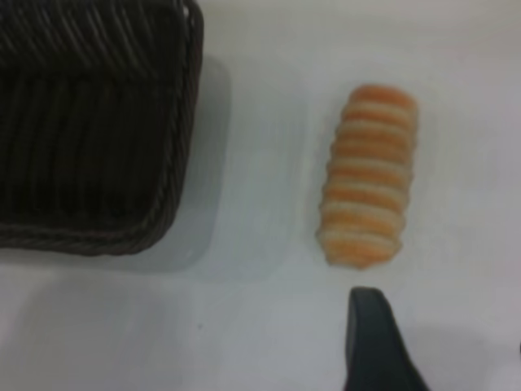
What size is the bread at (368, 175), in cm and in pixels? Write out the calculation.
Real span ≈ 14.0 cm
Endpoints: (354, 266), (382, 86)
Apparent span = sqrt((382 - 354)^2 + (266 - 86)^2) = 182 px
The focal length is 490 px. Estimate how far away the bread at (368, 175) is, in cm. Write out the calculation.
Distance from the camera = focal length * real span / apparent span = 490 * 14.0 / 182 = 37.7 cm
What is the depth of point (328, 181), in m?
0.373
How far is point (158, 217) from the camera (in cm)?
31.7
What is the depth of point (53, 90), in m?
0.449
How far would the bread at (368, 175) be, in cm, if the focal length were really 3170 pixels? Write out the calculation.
Distance from the camera = focal length * real span / apparent span = 3170 * 14.0 / 182 = 243.8 cm
